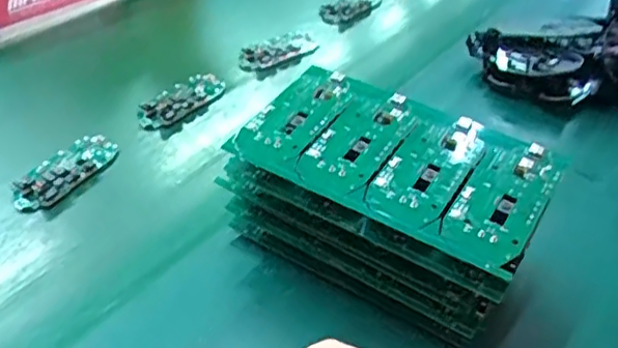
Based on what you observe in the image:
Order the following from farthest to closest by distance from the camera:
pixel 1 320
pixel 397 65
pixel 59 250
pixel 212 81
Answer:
pixel 397 65 → pixel 212 81 → pixel 59 250 → pixel 1 320

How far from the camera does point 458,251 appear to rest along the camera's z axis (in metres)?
0.338

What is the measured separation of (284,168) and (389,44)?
36.5cm

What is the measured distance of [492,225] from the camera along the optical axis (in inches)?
13.74

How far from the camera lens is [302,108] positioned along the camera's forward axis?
42.0 cm

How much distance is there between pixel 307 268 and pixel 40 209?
22.3 centimetres

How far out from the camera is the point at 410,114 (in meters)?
0.411

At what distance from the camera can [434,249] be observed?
344mm

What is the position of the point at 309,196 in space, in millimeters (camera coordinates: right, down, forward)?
(0, 13, 377)

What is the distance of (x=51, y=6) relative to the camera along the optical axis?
2.363 ft

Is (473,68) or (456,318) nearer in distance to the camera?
(456,318)

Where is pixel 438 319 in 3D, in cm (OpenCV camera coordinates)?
(8.0, 9.0, 38.7)

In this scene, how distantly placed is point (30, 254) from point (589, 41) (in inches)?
21.05

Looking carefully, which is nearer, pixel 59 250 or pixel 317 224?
pixel 317 224

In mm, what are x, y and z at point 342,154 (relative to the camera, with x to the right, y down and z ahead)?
(21, -12, 389)

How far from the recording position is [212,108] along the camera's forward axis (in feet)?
1.961

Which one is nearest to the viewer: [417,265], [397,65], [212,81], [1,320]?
[417,265]

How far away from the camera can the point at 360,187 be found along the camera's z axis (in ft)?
1.212

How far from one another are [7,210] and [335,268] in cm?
26.5

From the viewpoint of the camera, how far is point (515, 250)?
33.9 cm

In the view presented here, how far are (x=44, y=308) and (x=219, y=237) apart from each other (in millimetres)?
127

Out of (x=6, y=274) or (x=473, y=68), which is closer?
(x=6, y=274)

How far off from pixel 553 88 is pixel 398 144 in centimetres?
27.7
